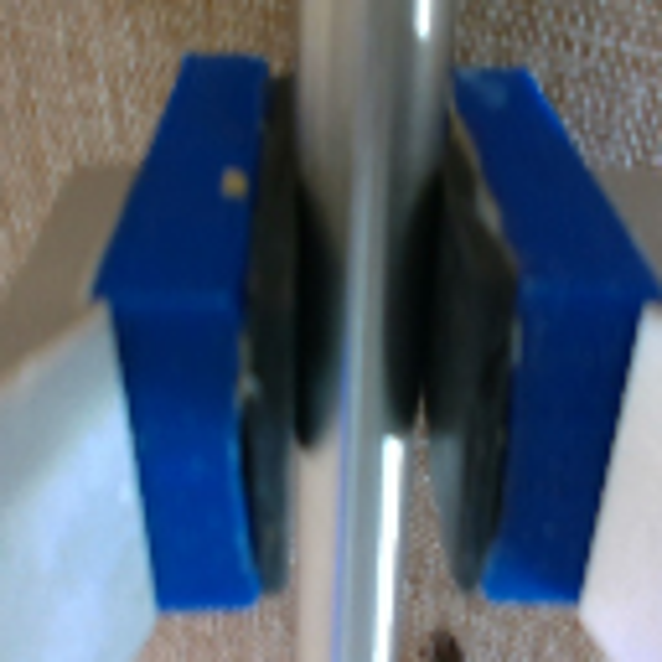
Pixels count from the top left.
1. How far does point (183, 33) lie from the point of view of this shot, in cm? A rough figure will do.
about 10 cm
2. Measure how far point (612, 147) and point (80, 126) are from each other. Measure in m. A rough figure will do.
about 0.08 m
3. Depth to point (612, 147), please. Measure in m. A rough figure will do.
about 0.09 m
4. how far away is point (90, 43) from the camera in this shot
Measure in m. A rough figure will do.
about 0.10 m
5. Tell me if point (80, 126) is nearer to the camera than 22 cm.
yes
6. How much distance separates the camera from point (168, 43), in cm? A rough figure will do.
about 10 cm
